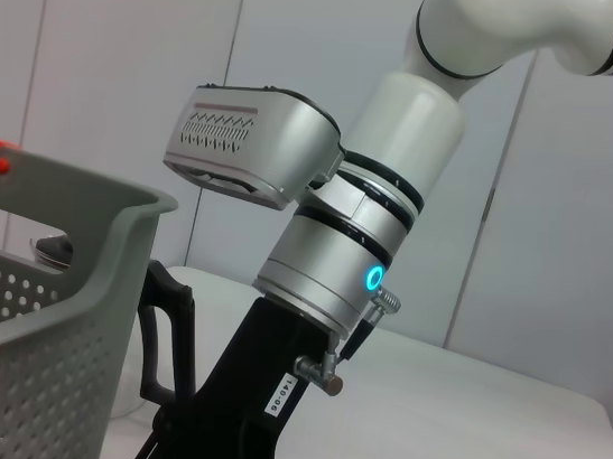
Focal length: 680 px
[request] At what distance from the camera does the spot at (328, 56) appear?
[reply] approx. 36.4 inches
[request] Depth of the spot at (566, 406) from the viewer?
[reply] approx. 31.4 inches
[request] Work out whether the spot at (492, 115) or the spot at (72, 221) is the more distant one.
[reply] the spot at (492, 115)
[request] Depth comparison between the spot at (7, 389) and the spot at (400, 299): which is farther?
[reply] the spot at (400, 299)
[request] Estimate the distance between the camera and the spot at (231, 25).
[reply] approx. 37.0 inches
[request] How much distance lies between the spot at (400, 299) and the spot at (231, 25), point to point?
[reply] approx. 17.3 inches
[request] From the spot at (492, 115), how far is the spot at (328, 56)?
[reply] approx. 9.1 inches
